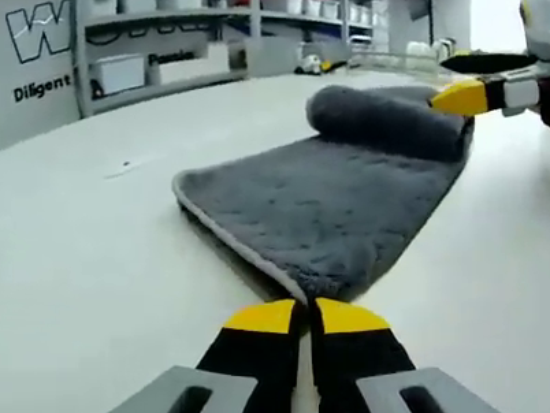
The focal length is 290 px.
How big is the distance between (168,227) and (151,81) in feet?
7.851

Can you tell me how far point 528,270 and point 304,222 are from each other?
0.144 m

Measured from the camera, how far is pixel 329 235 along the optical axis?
15.6 cm

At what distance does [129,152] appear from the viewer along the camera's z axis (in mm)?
377

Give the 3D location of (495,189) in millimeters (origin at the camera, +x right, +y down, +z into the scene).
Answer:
(198, -10, 206)

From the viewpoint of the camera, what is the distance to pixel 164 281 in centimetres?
15.4

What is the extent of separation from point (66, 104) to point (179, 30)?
4.198ft

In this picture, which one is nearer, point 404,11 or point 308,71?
point 308,71

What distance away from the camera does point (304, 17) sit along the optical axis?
8.478ft

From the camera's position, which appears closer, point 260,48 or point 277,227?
point 277,227

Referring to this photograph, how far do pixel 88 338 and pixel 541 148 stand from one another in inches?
21.07

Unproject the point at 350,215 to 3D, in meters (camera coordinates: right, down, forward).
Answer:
(0.046, 0.006, 0.173)

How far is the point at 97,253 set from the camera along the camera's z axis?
0.581 ft

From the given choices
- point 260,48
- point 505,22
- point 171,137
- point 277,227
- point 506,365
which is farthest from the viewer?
point 505,22

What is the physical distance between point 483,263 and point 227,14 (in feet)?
8.431

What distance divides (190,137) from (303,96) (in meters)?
0.357

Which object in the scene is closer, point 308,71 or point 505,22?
point 308,71

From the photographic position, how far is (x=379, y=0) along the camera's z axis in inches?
153.21

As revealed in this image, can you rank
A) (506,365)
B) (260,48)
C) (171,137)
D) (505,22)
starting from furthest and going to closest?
1. (505,22)
2. (260,48)
3. (171,137)
4. (506,365)

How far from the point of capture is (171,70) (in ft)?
6.654

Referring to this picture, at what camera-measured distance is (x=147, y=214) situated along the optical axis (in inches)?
8.80

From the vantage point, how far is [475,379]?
8.0 cm

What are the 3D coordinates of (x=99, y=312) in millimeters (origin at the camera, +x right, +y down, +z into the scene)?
(-97, 60, 131)
